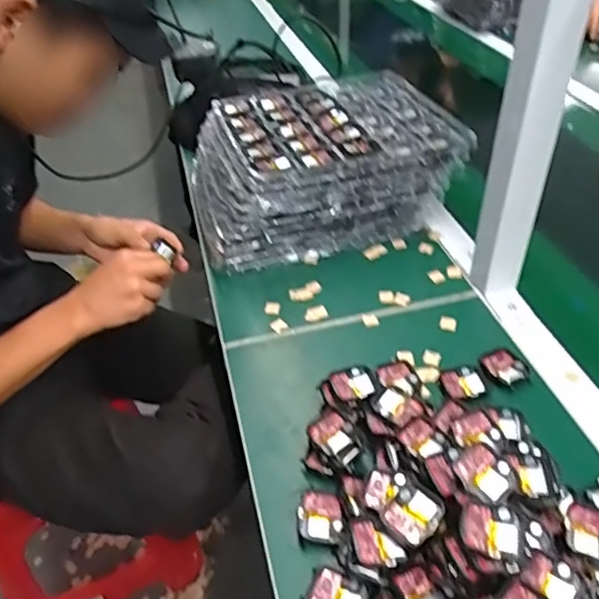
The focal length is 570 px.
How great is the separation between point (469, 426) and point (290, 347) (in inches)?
8.60

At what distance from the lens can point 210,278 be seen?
712 mm

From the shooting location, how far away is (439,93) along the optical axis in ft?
7.95

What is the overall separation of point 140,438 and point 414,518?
1.050 feet

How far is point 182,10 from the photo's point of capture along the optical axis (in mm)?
1876

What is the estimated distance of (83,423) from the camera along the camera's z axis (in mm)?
661

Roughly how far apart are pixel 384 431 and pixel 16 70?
1.625 ft

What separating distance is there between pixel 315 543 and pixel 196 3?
1886 millimetres

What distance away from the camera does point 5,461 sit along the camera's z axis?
704 millimetres

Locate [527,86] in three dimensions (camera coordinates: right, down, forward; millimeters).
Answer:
(202, -189, 509)

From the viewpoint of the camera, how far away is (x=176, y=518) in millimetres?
595

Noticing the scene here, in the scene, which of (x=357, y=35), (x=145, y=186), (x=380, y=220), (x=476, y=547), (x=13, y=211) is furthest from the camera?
(x=357, y=35)

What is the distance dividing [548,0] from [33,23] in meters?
0.46

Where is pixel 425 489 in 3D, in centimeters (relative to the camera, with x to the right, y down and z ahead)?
(9.7, 14.7, 44.4)

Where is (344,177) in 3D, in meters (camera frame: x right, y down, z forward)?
(0.053, -0.144, 0.679)

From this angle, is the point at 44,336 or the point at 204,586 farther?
the point at 204,586

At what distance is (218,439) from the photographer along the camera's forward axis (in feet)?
1.94

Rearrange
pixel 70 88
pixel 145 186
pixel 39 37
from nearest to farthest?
1. pixel 39 37
2. pixel 70 88
3. pixel 145 186

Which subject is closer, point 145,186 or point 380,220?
point 380,220

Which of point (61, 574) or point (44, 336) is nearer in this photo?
point (44, 336)

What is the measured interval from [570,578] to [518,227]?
0.34 meters

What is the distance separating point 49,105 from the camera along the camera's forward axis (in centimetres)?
63.6

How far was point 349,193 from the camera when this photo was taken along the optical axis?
0.69 m
